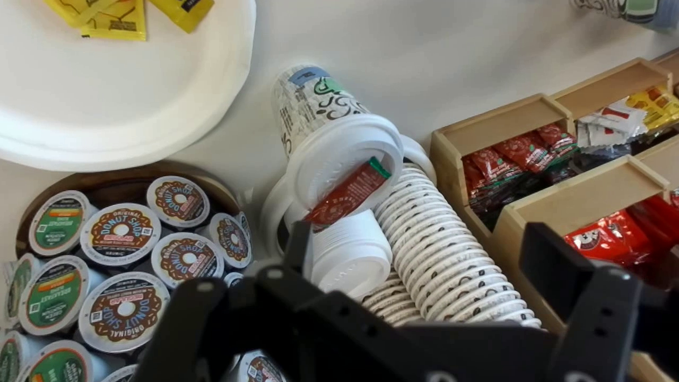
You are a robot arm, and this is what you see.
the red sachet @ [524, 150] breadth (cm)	5.5
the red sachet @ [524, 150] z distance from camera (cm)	45.6
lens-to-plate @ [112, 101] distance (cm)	29.1
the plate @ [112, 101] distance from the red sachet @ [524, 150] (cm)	41.9
